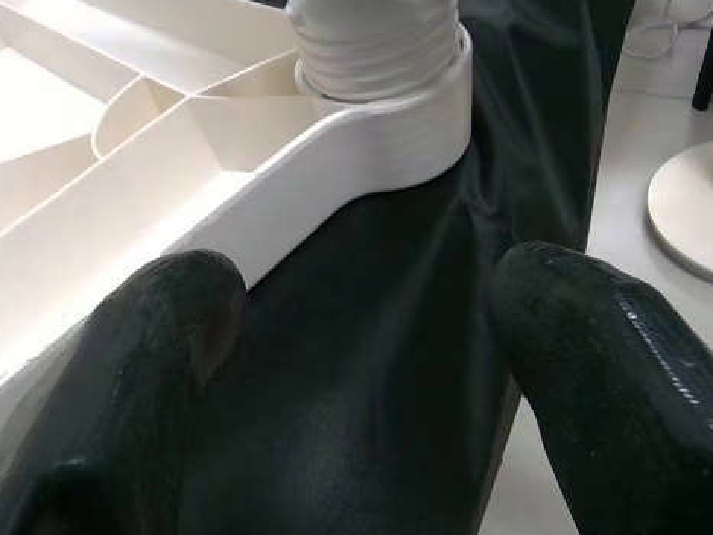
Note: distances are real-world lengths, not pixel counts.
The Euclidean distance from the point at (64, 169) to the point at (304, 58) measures 8.5cm.
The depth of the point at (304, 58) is 17.0cm.
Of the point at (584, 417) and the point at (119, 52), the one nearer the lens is the point at (584, 417).
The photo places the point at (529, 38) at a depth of 22.4cm.
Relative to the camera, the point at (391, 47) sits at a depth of 15.7cm.
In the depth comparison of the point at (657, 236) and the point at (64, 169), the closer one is the point at (64, 169).
